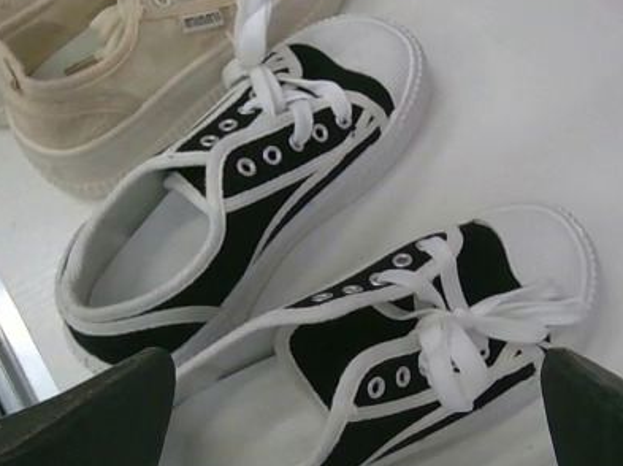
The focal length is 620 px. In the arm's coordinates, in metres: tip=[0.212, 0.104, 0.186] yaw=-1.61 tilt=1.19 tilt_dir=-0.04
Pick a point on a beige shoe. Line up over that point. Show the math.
Beige shoe: pixel (111, 64)
Spot straight below the gripper: (360, 415)
Gap right in the image ≈ -0.122 m
Gap up in the image ≈ 0.168 m
Image right, in the arm's axes = (cos(yaw), sin(yaw)) = (cos(-1.61), sin(-1.61)) = (-0.039, -0.999)
Image up, in the arm's axes = (-sin(yaw), cos(yaw)) = (0.999, -0.039)
Move = gap right × image right + gap up × image up = -0.122 × (-0.039, -0.999) + 0.168 × (0.999, -0.039) = (0.173, 0.115) m
Target = tip + move = (0.212, 0.104) + (0.173, 0.115) = (0.385, 0.219) m
Distance to move = √(0.173² + 0.115²) = 0.208 m
Lined up before the move (within 0.02 m)? 0.208 ≥ 0.02, so no
